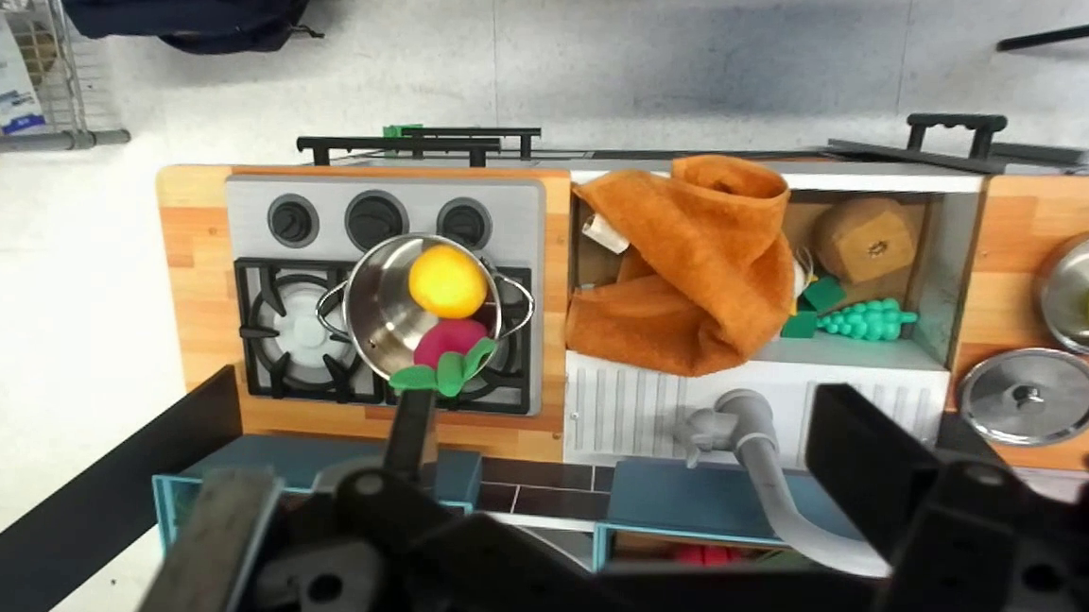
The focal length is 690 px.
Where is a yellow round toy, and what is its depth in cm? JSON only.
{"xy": [448, 282], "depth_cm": 53.3}
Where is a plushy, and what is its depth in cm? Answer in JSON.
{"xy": [448, 342], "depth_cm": 54.9}
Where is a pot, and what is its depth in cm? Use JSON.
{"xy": [382, 307], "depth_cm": 58.6}
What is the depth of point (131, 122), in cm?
130.0
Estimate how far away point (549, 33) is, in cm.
111.2
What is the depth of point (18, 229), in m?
1.430
